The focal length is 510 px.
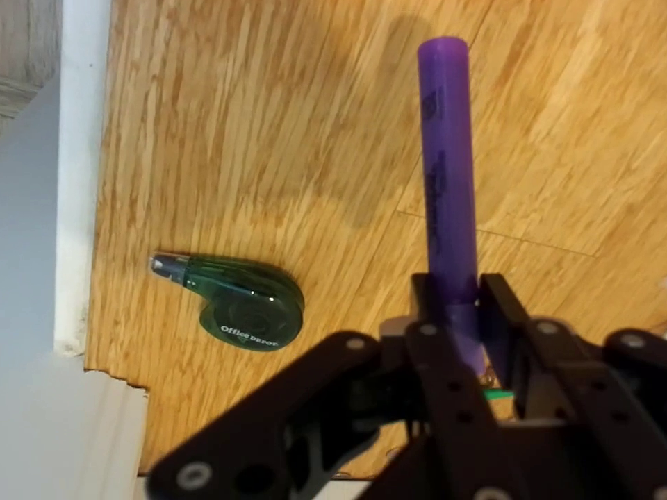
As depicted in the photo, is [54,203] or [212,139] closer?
[212,139]

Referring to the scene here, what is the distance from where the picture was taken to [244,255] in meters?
0.27

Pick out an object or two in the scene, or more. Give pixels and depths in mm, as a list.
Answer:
- dark green tape dispenser (244, 303): 265 mm
- purple marker (449, 160): 163 mm

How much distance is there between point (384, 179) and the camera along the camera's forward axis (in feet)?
0.84

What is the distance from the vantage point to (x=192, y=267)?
0.26m

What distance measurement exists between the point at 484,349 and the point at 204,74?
0.16 meters

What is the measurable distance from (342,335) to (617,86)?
203 mm

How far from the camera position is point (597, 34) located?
0.728 feet

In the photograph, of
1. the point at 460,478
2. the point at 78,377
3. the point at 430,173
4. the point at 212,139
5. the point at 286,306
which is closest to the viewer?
the point at 460,478

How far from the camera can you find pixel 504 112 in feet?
0.79

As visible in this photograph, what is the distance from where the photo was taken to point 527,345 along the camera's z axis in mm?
117

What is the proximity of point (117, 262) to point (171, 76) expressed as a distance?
0.10m

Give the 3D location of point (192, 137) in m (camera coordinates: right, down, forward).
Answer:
(-0.063, -0.050, 0.232)

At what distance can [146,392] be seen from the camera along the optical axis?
1.059 ft

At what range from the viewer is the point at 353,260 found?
0.927 feet

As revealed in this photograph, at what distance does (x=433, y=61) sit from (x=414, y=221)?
0.11 metres

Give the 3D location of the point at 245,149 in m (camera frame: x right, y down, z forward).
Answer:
(-0.040, -0.046, 0.238)

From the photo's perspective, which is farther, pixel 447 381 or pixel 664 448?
pixel 447 381
